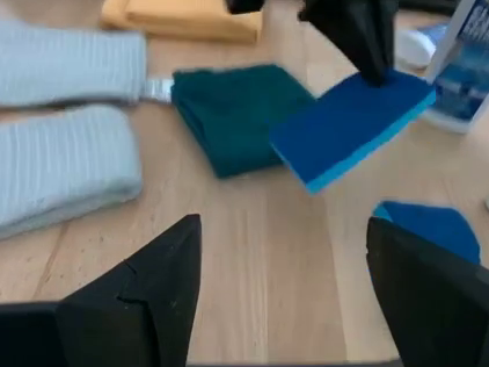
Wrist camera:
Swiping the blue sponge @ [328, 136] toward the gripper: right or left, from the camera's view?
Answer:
left
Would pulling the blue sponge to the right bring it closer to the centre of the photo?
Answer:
no
